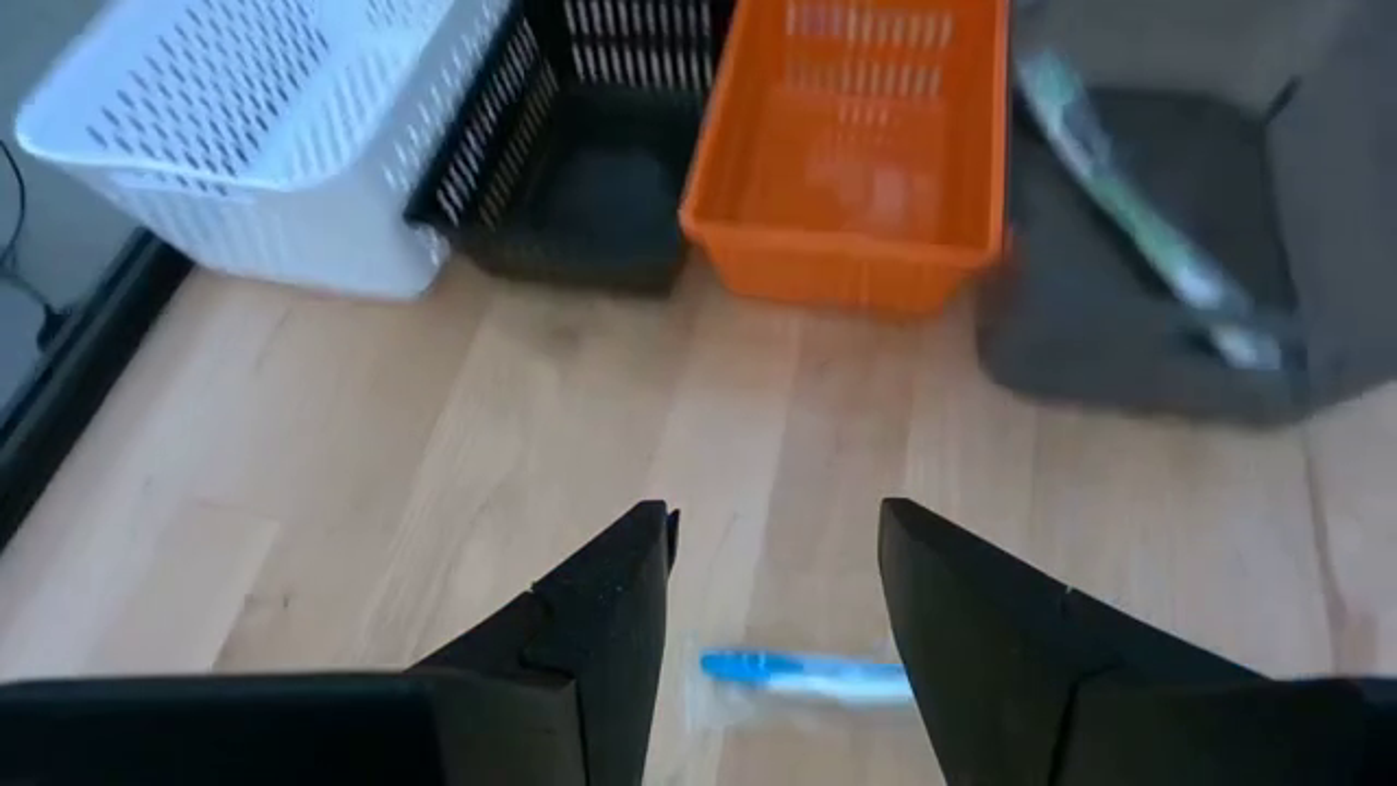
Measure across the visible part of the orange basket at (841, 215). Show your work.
Actual size ≈ 11.3 cm
Edge pixels: (696, 152), (1006, 158)
Apparent size = √((1006 − 696)² + (158 − 152)²) = 310 px
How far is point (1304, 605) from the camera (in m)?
0.231
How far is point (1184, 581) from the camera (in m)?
0.238
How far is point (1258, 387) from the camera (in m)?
0.238
